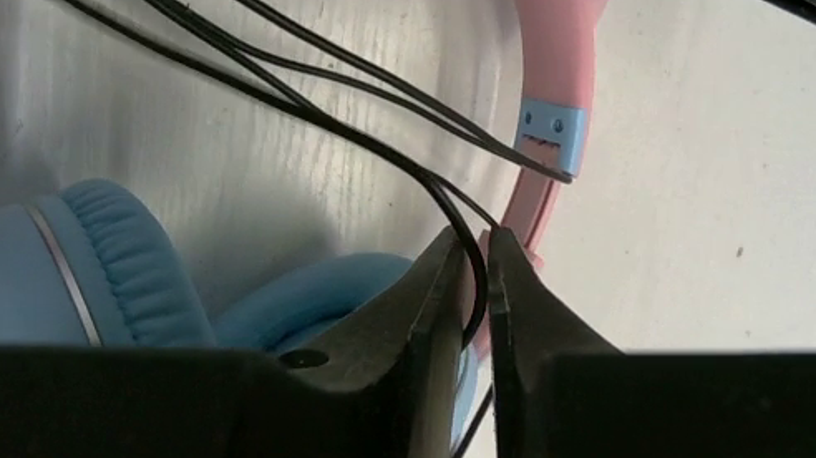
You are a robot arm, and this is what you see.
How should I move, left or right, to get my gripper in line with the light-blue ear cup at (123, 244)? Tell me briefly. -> From what I can see, left.
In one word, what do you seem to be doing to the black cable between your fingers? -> Grasping
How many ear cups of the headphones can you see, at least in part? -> I can see two ear cups.
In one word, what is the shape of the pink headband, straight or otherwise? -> Curved
